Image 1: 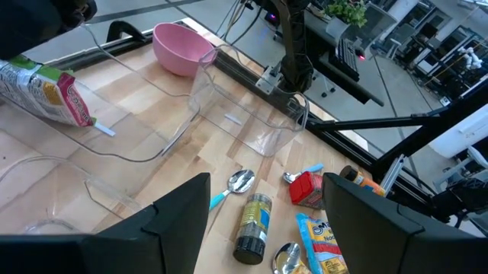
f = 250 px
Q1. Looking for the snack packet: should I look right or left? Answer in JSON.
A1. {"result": "left"}

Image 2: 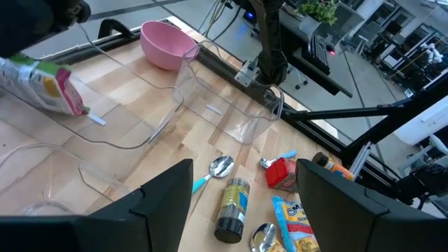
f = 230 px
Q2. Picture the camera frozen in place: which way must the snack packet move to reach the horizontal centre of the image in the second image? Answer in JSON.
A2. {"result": "right"}

